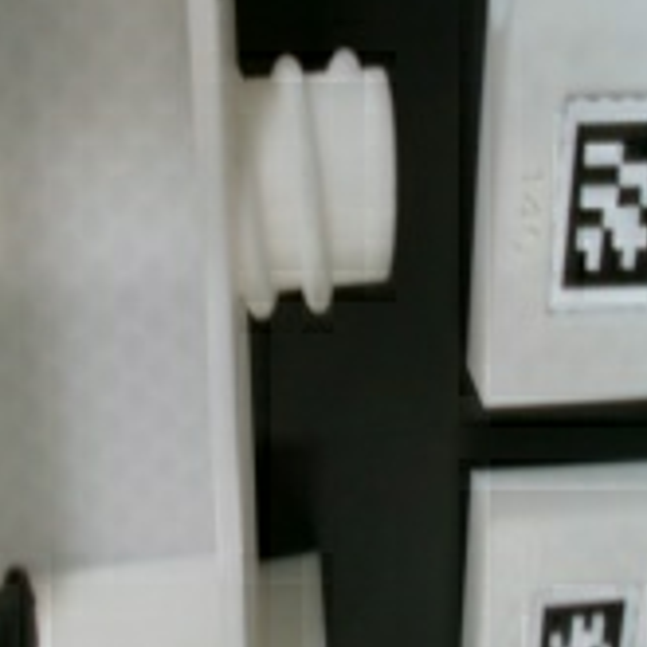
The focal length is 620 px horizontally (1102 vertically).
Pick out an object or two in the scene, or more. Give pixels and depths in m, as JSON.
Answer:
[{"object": "broad white panel", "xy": [60, 256], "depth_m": 0.126}, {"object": "ribbed peg", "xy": [323, 178], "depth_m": 0.091}]

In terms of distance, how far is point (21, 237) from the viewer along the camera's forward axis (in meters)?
0.125

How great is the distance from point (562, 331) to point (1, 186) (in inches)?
4.52

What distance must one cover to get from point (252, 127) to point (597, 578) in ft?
0.342

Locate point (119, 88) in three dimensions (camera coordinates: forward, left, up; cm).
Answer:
(12.0, 4.0, 2.6)

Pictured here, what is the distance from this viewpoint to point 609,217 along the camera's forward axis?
0.412ft

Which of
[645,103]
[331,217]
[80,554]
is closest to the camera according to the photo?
[331,217]

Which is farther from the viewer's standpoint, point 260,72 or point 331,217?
point 260,72

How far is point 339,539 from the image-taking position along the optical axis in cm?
15.0

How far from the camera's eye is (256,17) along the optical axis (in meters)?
0.121

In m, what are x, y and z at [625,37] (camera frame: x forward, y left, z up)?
(0.118, -0.057, 0.030)

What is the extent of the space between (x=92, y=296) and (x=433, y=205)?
7.3cm

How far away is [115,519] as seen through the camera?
0.141m

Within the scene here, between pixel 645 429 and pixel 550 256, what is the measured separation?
1.75 inches

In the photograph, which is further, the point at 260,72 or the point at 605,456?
the point at 605,456

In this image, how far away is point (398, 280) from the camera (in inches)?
5.39

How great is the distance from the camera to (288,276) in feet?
0.304

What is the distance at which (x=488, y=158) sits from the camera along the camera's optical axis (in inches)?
5.03
